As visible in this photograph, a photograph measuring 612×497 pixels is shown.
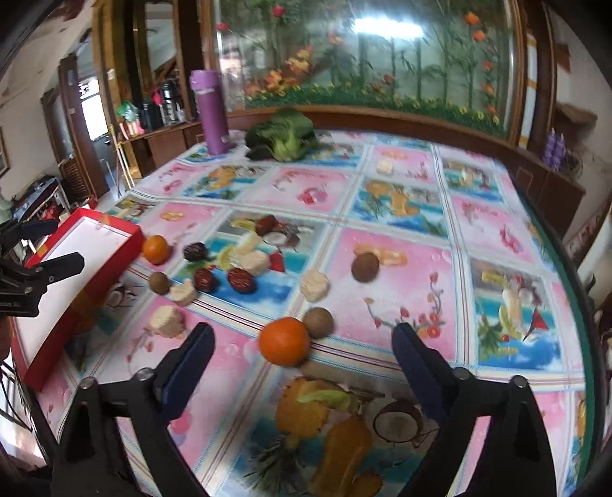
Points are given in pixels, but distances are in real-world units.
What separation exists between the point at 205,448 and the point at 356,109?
51.75 inches

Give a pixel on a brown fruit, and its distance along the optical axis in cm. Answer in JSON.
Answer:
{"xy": [318, 323], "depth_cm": 15.7}

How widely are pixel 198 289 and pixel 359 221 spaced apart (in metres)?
0.186

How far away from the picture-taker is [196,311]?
0.186 m

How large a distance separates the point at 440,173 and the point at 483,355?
34.8cm

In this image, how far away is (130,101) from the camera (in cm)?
127.0

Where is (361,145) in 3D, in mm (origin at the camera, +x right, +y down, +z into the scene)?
(123, -239, 450)

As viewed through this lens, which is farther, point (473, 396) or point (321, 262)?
point (321, 262)

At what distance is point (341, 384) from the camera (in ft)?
0.455

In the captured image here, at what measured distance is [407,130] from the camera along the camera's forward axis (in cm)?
98.1

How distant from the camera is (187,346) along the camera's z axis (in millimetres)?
80

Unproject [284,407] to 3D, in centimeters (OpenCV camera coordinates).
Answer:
(-1.2, 9.5, 12.9)

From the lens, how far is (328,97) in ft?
3.508

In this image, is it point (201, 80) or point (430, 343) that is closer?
point (430, 343)

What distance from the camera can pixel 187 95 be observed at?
1.152 meters

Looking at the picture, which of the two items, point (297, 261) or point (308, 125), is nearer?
point (297, 261)

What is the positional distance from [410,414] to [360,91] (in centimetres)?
135.8

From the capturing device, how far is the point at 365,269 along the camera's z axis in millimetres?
190
